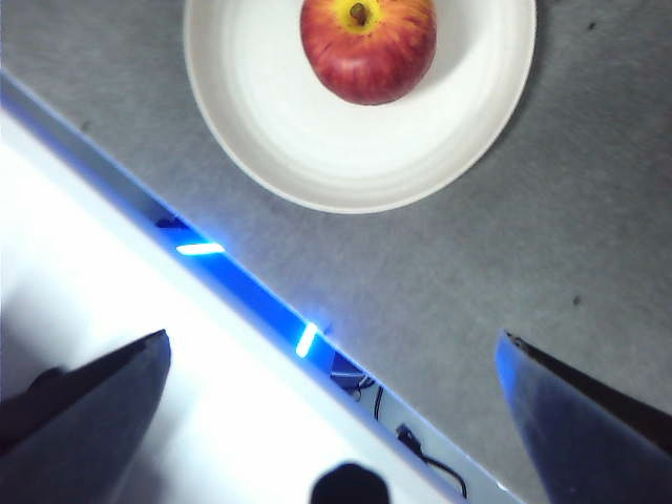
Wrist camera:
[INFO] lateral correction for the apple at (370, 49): right
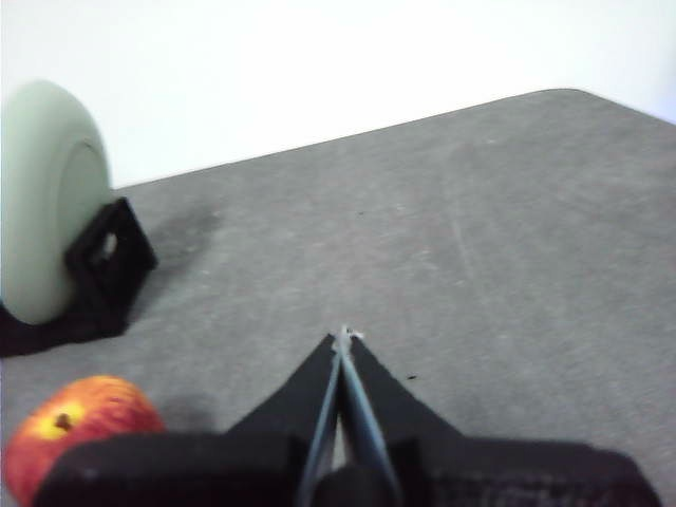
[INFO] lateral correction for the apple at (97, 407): left
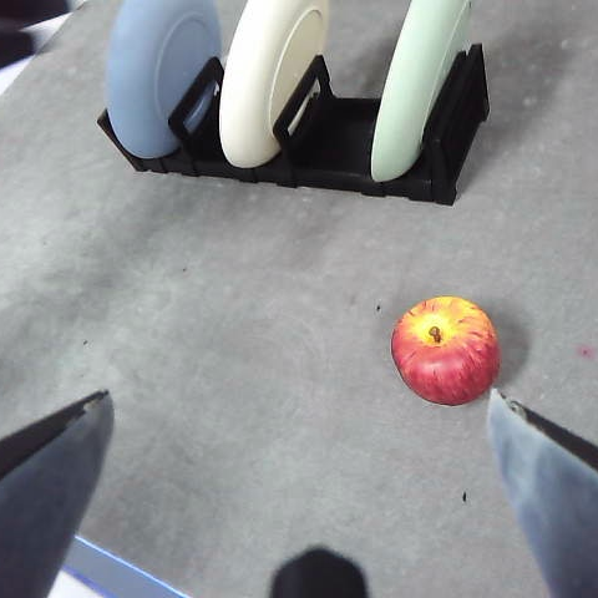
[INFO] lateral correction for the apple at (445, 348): right
